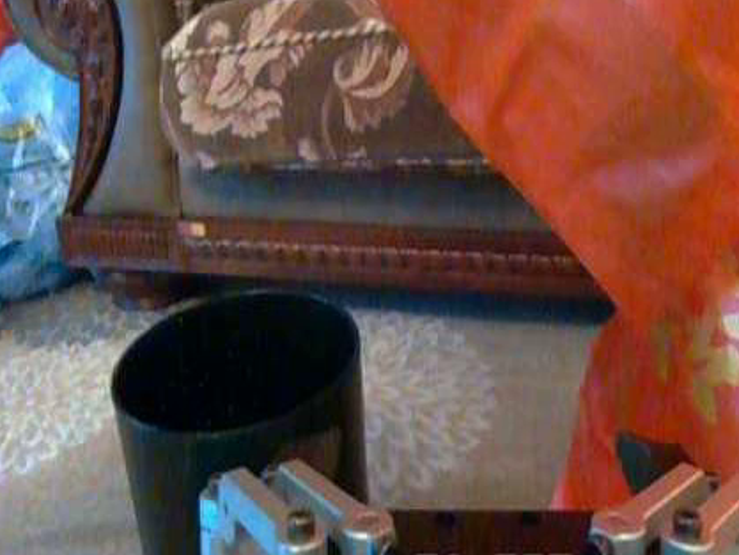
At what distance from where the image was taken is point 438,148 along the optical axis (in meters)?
0.91

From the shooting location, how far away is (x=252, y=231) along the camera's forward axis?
114.6 centimetres

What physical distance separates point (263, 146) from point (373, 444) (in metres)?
0.41

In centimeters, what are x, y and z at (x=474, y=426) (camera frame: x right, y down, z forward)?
(16.6, 17.5, 89.4)

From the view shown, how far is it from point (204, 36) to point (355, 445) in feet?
2.24

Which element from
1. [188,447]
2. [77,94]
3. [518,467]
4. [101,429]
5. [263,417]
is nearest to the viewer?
[188,447]

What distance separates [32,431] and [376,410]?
21.49 inches

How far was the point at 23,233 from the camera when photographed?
1223 mm

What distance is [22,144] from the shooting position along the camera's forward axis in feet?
4.14

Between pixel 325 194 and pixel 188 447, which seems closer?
pixel 188 447

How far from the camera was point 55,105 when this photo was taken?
1287 millimetres

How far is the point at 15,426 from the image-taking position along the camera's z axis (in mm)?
1005

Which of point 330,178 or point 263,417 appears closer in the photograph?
point 263,417

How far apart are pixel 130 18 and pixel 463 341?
75.2cm

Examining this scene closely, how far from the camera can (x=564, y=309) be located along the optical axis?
3.684 feet

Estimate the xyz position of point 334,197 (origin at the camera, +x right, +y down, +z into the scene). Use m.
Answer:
(-0.062, -0.112, 1.086)

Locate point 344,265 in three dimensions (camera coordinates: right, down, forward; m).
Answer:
(-0.043, -0.019, 1.115)

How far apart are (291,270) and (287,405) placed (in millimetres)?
484

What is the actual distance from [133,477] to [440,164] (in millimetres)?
576

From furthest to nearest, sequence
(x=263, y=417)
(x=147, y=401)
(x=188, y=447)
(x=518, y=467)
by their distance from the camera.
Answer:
(x=518, y=467)
(x=263, y=417)
(x=147, y=401)
(x=188, y=447)

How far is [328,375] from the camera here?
0.65 metres

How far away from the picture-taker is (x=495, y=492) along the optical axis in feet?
2.56
